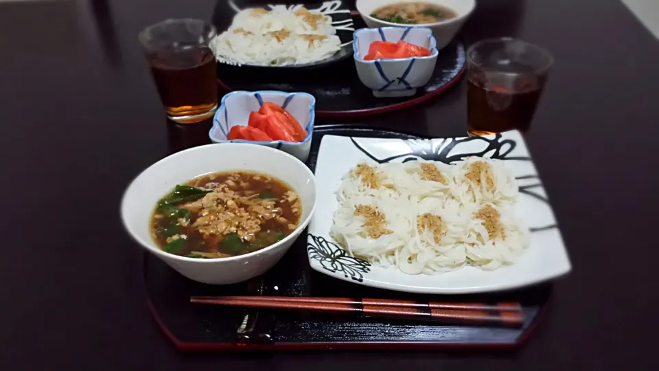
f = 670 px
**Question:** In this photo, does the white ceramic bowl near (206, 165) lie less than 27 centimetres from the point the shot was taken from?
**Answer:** no

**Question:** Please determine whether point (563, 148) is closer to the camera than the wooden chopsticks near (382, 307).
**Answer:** no

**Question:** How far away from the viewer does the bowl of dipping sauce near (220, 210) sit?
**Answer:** 49.8 centimetres

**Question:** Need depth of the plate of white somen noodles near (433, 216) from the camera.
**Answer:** 49.8 centimetres

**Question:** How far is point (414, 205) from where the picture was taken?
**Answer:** 51.6 centimetres

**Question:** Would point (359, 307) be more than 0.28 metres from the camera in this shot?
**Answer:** yes

